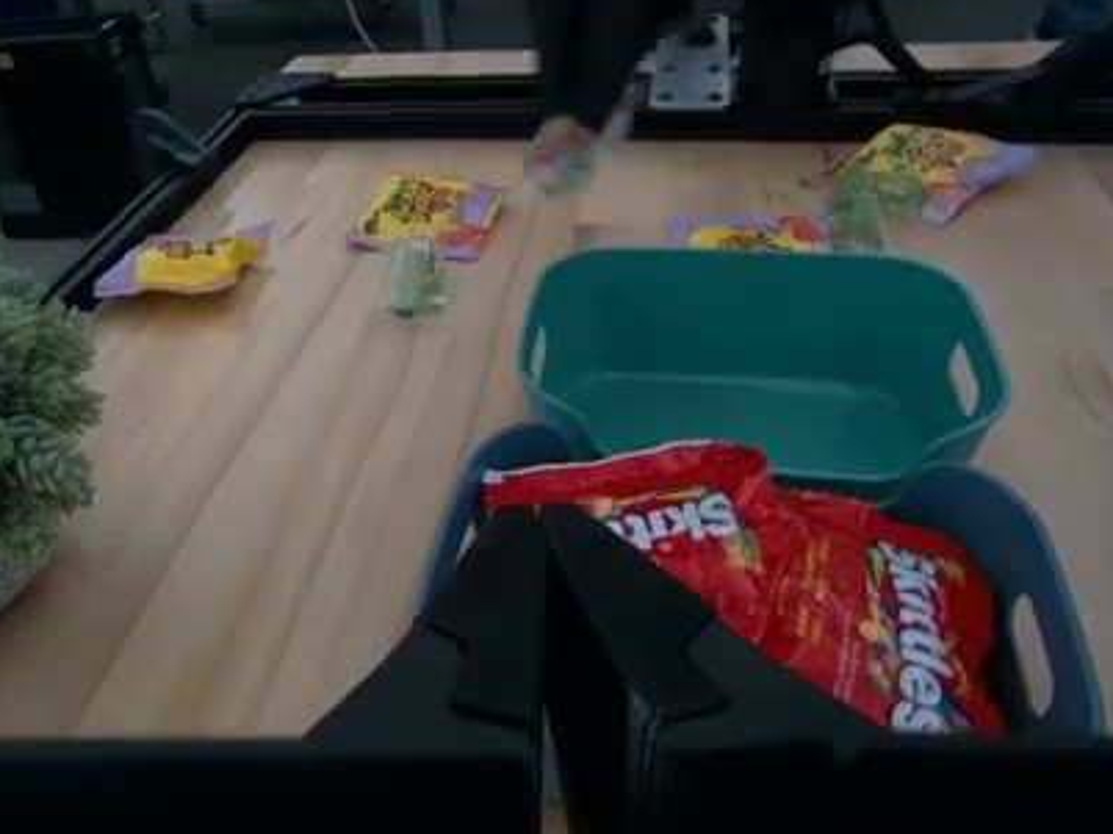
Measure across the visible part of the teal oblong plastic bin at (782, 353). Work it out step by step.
True size ~ 16.7 cm
Edge pixels: (528, 319), (1006, 398)
Size in the image = sqrt((1006 - 528)**2 + (398 - 319)**2) = 484 px
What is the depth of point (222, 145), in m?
0.616
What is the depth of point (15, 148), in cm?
235.8
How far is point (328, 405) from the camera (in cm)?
39.6
